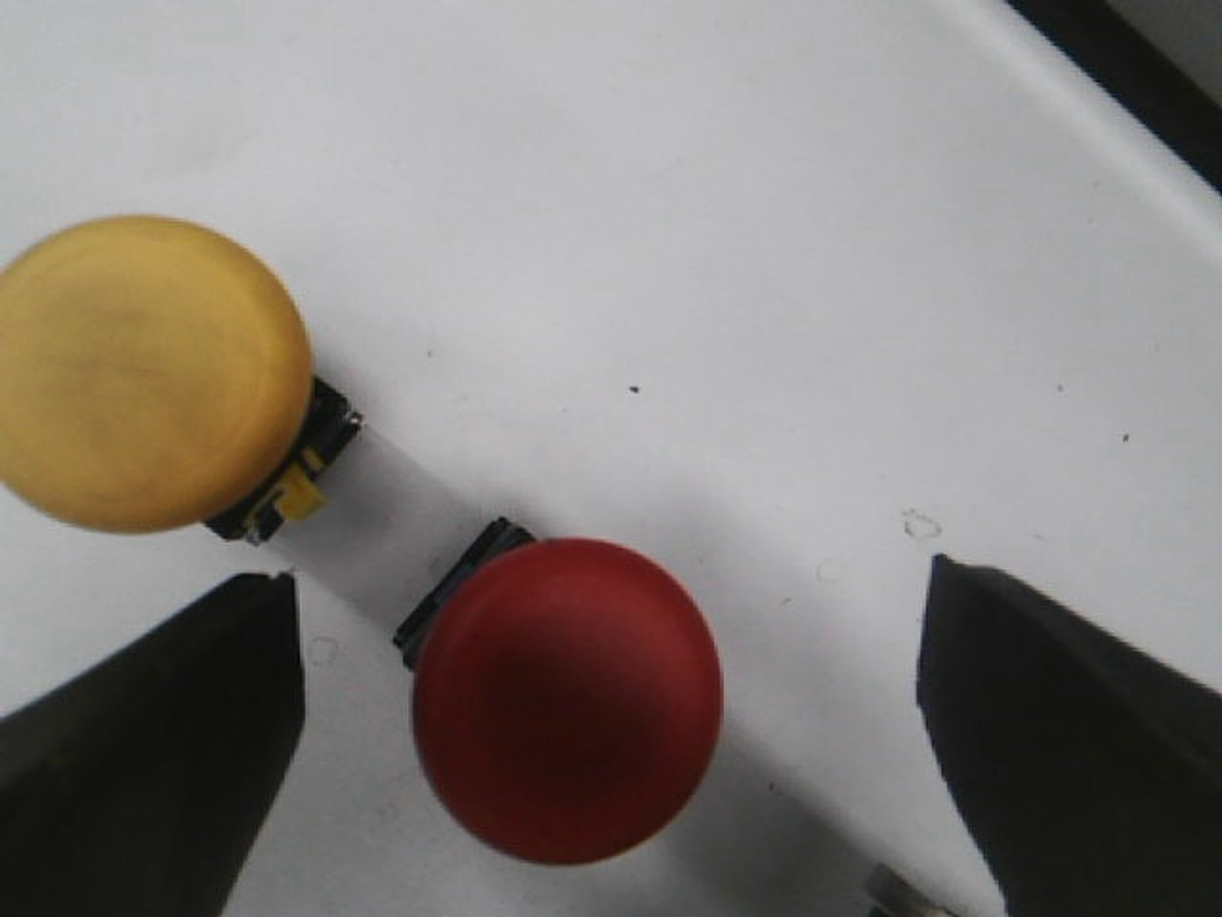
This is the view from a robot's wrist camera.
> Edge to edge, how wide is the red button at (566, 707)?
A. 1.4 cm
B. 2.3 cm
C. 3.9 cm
C
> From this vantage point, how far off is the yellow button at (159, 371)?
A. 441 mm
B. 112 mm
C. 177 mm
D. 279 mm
B
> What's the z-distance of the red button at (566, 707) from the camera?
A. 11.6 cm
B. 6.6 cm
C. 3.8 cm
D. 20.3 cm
A
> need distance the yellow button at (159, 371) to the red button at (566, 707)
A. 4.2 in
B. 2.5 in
B
